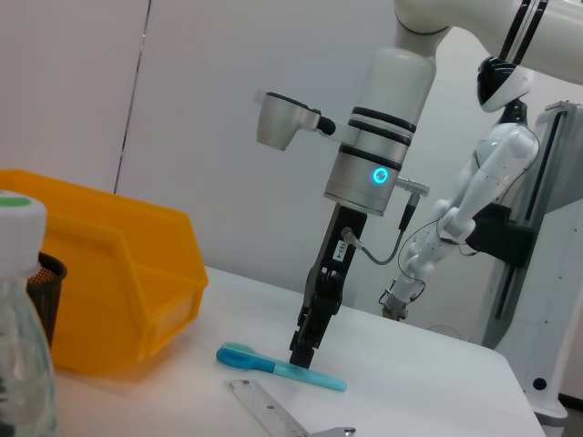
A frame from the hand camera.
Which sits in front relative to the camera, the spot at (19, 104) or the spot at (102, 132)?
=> The spot at (19, 104)
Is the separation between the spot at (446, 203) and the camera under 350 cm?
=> Yes
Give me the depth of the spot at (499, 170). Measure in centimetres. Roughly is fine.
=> 178 cm
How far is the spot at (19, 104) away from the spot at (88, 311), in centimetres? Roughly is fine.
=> 30 cm
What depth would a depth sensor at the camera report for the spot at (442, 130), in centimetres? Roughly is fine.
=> 230 cm
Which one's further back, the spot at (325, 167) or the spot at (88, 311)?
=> The spot at (325, 167)
